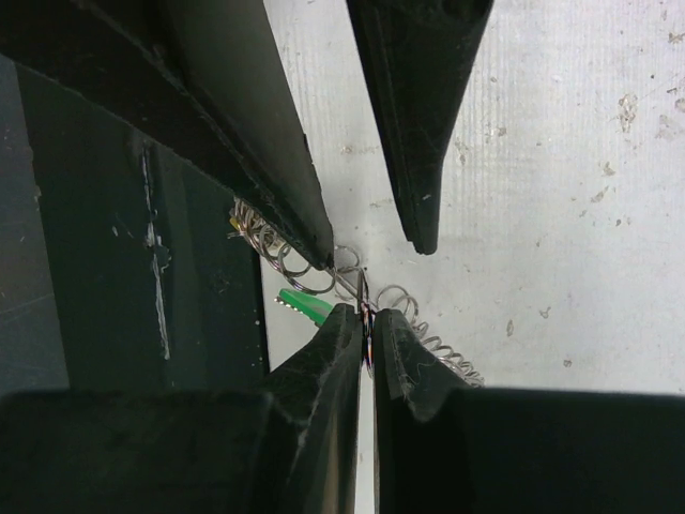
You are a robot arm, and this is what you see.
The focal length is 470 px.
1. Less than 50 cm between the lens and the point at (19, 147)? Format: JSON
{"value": true}
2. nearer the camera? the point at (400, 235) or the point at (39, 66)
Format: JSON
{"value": "point at (39, 66)"}
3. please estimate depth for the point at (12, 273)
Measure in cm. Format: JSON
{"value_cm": 31.6}
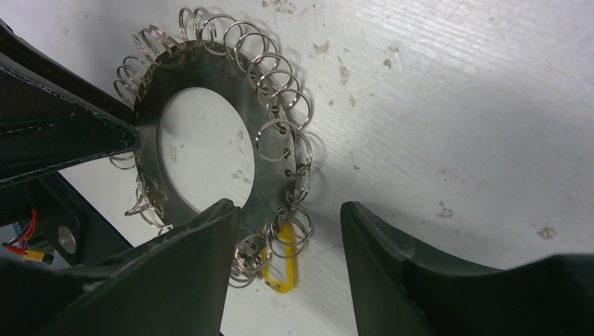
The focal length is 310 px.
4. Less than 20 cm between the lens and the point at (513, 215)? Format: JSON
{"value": true}
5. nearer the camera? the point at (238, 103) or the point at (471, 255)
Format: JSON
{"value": "point at (471, 255)"}
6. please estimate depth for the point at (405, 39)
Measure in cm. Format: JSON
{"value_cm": 12.8}
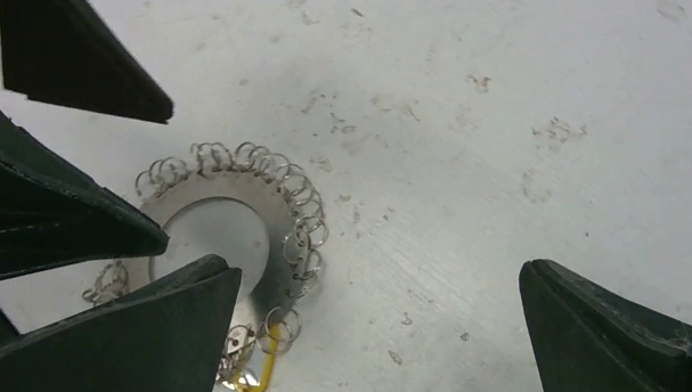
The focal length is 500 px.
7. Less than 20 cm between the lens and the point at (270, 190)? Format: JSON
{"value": false}
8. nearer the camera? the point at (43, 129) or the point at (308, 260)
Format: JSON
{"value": "point at (308, 260)"}
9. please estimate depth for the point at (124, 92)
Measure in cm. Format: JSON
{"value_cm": 26.5}
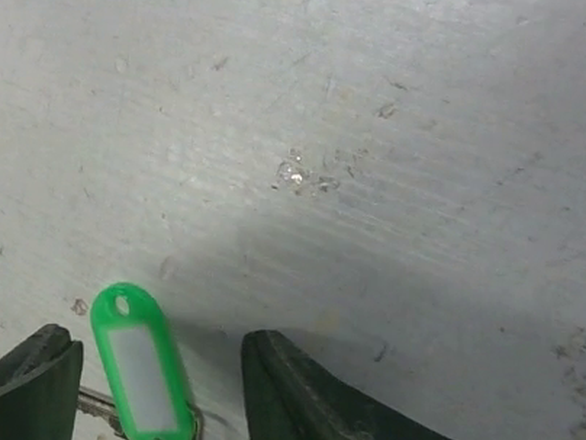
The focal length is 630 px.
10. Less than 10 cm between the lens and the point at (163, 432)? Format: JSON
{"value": false}
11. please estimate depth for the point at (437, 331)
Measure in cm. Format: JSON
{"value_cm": 13.7}
